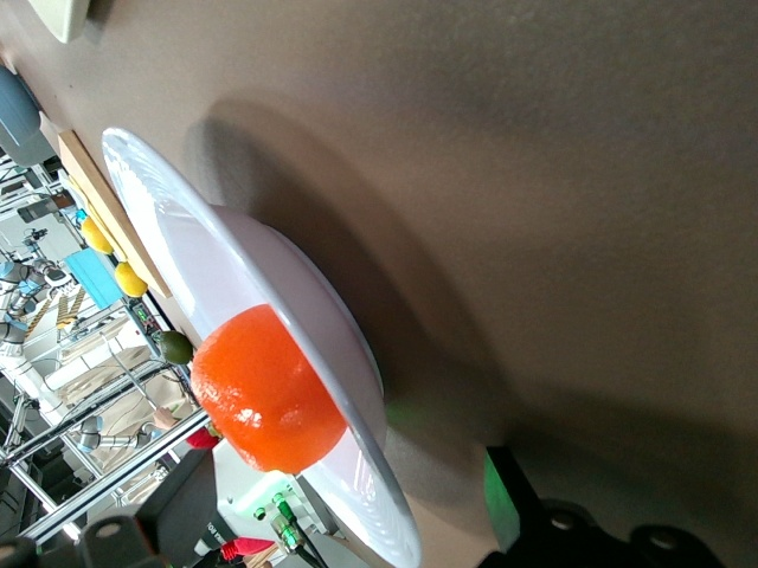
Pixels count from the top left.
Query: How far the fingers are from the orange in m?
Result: about 0.041 m
